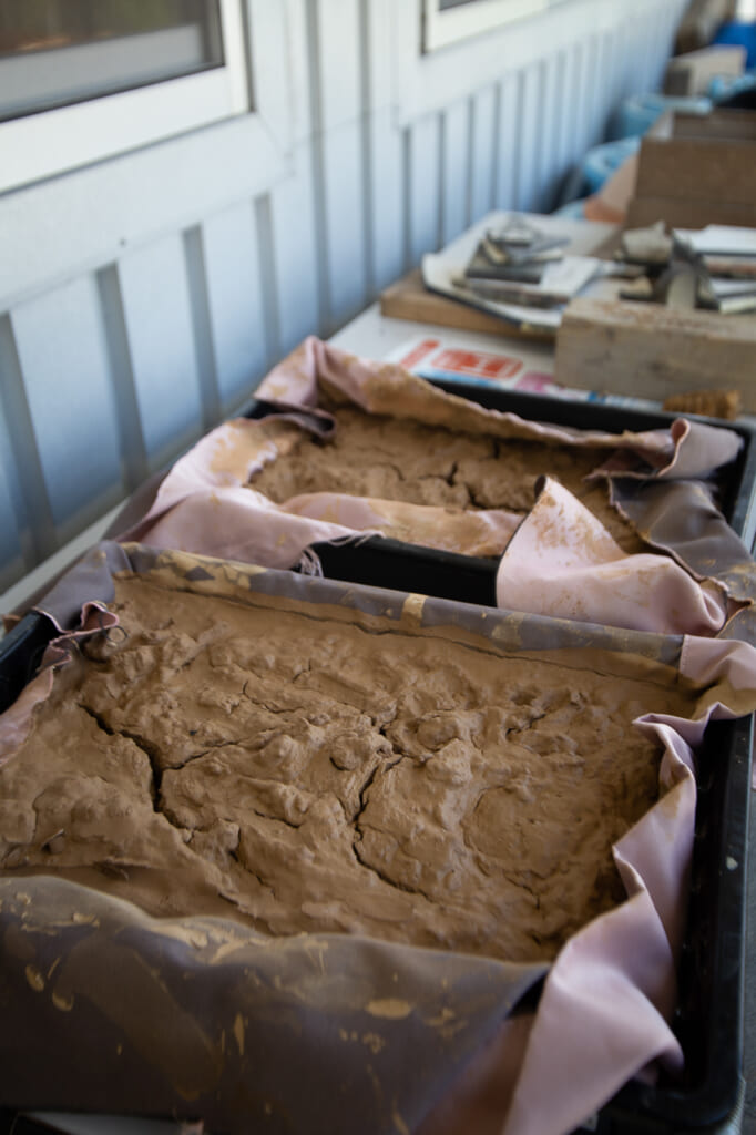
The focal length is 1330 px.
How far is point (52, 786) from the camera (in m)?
0.892
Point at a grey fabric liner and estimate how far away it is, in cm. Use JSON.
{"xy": [368, 601], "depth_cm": 98.6}
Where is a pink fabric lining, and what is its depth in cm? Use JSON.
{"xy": [599, 575], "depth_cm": 100.3}
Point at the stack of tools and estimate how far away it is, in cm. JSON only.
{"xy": [524, 267], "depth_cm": 150.2}
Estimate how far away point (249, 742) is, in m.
0.923
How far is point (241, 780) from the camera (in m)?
0.900
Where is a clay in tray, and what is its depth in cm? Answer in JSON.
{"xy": [437, 470], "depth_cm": 120.4}
